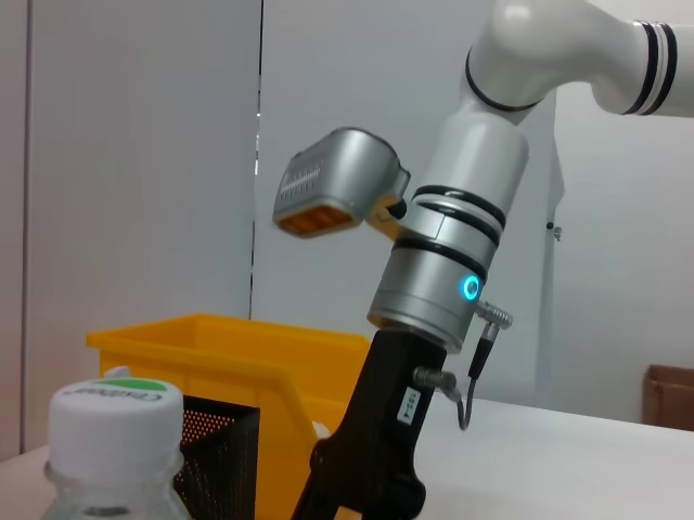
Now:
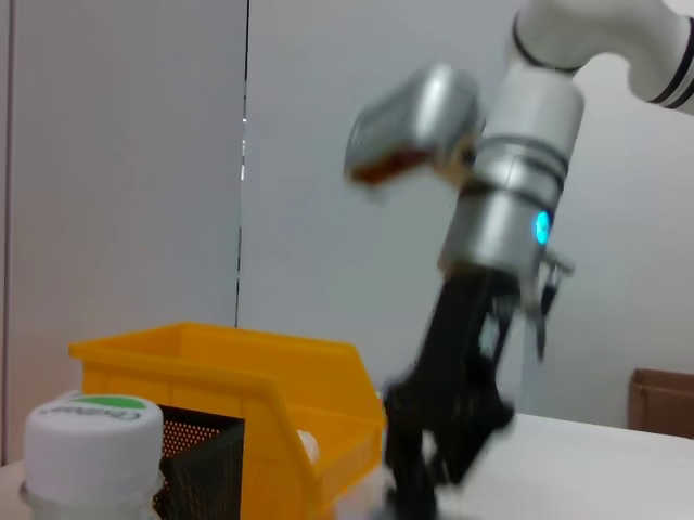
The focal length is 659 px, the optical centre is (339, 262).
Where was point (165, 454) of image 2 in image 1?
[183, 440]
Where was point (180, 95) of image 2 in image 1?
[195, 89]
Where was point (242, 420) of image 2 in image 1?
[257, 410]
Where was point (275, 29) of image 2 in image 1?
[290, 23]
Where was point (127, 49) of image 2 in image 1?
[143, 42]
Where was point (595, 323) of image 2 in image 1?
[609, 319]
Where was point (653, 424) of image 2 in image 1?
[667, 420]
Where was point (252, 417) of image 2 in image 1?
[266, 407]
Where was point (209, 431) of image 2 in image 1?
[225, 420]
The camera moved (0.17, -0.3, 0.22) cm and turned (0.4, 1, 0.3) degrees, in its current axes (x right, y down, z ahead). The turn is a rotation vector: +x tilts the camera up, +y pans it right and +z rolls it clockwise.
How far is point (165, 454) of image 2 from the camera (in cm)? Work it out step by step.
Match in image 1: (183, 440)
Lens distortion: small
Corrected for the turn = (183, 440) rotated by (-0.4, -1, -0.3) degrees = (171, 447)
Disparity in y = 447 - 454 = -7 px, too small to triangulate
Depth: about 39.8 cm
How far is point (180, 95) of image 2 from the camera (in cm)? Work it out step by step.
Match in image 1: (195, 89)
Lens distortion: small
Corrected for the turn = (195, 89) rotated by (-0.4, -1, -0.3) degrees = (182, 94)
Disparity in x = 182 - 180 = 2 px, too small to triangulate
Depth: about 78.7 cm
